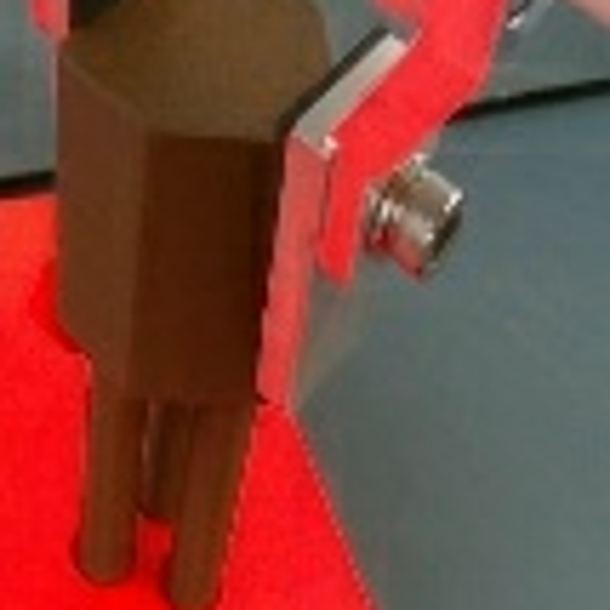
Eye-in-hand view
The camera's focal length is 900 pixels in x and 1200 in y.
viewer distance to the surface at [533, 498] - 11.9 inches.
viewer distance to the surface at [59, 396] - 8.6 inches.
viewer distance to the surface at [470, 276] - 14.7 inches.
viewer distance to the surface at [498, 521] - 11.6 inches.
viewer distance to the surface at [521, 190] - 16.6 inches.
